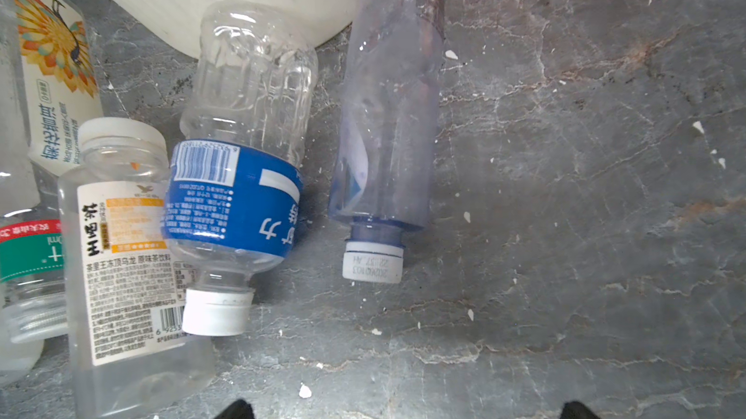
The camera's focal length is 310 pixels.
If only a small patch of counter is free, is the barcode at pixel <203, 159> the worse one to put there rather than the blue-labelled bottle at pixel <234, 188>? no
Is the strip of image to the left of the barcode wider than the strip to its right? no
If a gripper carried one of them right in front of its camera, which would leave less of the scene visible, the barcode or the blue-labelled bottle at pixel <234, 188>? the blue-labelled bottle
